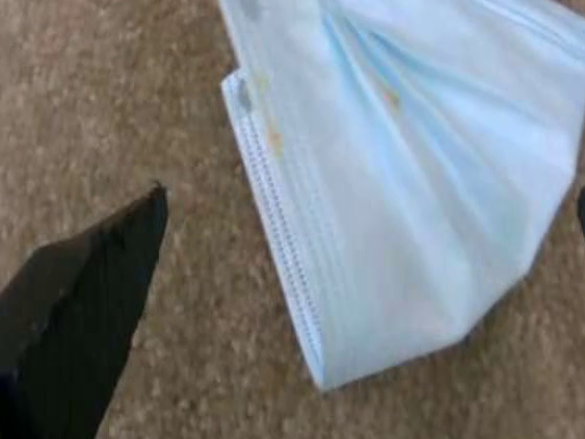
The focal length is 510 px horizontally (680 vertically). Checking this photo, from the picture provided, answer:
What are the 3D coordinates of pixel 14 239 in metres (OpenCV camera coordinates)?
(-0.080, 0.004, 0.152)

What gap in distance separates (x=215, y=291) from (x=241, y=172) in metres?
0.029

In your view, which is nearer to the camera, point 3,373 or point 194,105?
point 3,373

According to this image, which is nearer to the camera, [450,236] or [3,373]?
[3,373]

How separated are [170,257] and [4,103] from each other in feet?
0.221

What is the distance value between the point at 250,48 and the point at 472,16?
0.071m

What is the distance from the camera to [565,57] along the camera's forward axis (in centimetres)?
15.6

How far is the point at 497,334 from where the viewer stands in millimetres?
139

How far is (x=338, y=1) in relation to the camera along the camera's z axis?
0.521ft

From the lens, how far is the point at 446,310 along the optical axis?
0.423ft

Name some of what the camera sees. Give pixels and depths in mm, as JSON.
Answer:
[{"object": "folded pale blue mask", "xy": [411, 146], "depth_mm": 141}]

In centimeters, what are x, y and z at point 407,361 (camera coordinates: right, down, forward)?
(3.2, 2.9, 13.8)

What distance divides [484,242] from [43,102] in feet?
0.453

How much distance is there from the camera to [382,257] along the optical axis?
0.133m

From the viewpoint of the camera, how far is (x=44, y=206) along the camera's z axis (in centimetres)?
15.5

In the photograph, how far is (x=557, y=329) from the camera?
0.456 feet

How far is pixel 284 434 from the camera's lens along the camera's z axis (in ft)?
0.442
